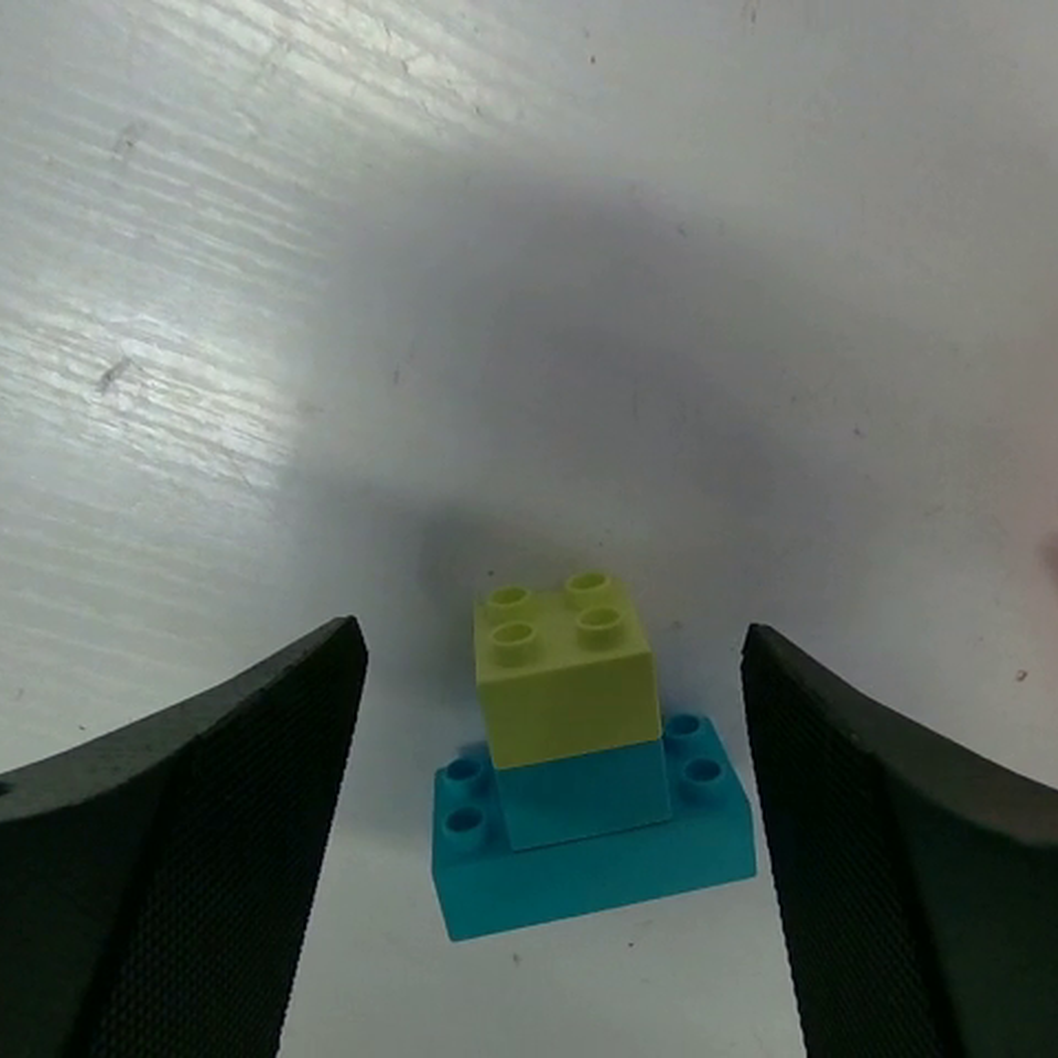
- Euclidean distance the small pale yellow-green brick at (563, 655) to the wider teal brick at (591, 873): 5 cm
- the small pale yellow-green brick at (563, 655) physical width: 3 cm
